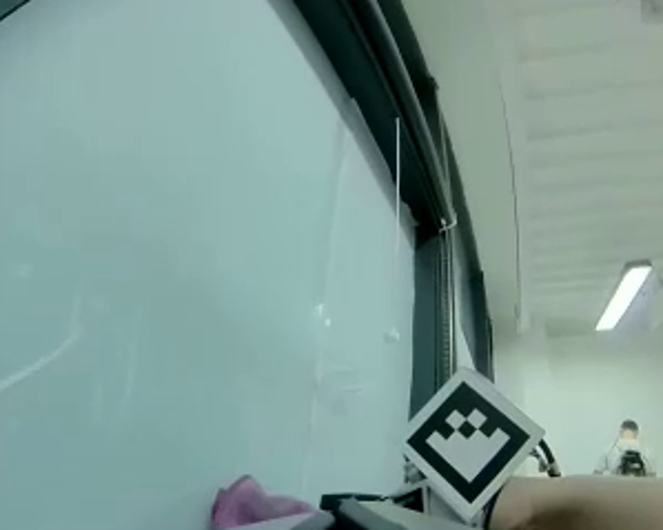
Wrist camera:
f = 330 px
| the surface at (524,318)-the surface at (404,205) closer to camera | The surface at (404,205) |
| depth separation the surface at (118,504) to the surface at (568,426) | 272 centimetres |
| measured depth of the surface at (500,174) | 182 centimetres |
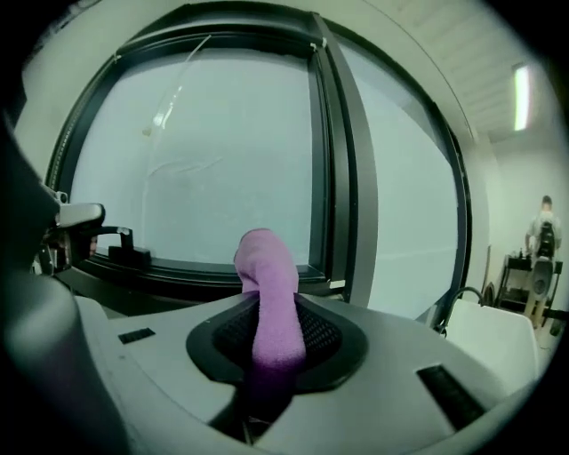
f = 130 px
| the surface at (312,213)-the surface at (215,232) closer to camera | The surface at (215,232) |
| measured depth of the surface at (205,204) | 26 centimetres |
